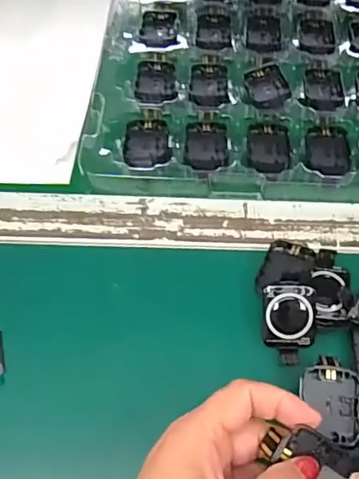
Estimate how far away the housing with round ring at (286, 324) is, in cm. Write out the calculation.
Edges: (286, 282), (288, 365)
Real size ≈ 5.1 cm
Apparent size = √((288 - 286)² + (365 - 282)²) = 83 px
Focal length ≈ 500 px
Distance from the camera = focal length × real size / apparent size = 500 × 5.1 / 83 = 30.7 cm
